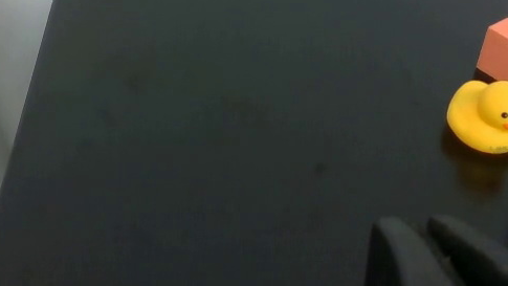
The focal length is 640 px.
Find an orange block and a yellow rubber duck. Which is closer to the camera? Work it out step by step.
Orange block: pixel (492, 63), depth ~ 49.8 cm
Yellow rubber duck: pixel (479, 106), depth ~ 43.4 cm
Depths: 43.4 < 49.8
Closer: yellow rubber duck
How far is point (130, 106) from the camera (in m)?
0.50
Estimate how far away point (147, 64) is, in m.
0.54
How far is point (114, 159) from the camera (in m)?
0.45
